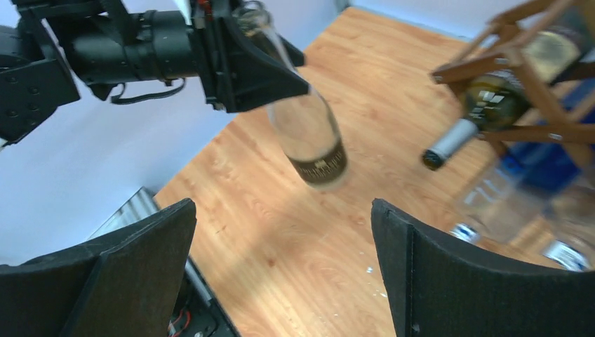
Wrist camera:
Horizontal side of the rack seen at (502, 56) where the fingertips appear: left
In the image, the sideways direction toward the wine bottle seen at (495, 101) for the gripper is right.
